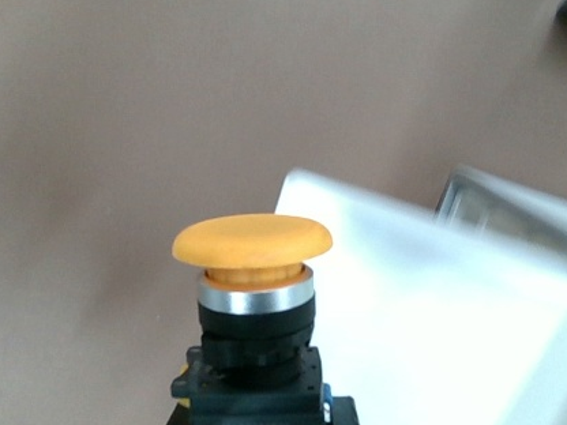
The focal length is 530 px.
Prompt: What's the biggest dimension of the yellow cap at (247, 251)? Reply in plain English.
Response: It measures roughly 1.4 in.

